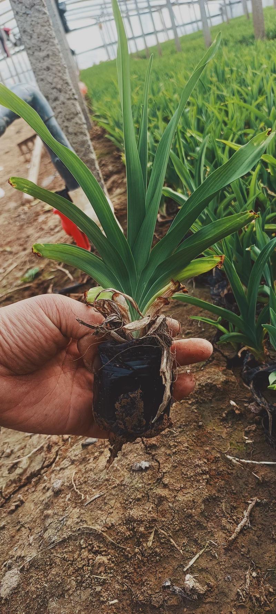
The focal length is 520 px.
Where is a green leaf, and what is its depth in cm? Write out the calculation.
Pixel: (162, 166)
Edge pixels: (138, 269), (219, 36)
Size in the image = sqrt((219 - 138)^2 + (269 - 36)^2) = 247 px
Actual size ≈ 17.9 cm
Distance from the camera = focal length * actual size / size in the image = 520 * 17.9 / 247 = 37.7 cm
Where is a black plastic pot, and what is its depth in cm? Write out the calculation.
Pixel: (129, 389)
Edge pixels: (128, 341), (130, 439)
Size in the image = sqrt((130 - 128)^2 + (439 - 341)^2) = 98 px
Actual size ≈ 6.7 cm
Distance from the camera = focal length * actual size / size in the image = 520 * 6.7 / 98 = 35.6 cm
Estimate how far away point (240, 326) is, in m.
0.430
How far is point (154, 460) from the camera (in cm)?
43.3
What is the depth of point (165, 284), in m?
0.366
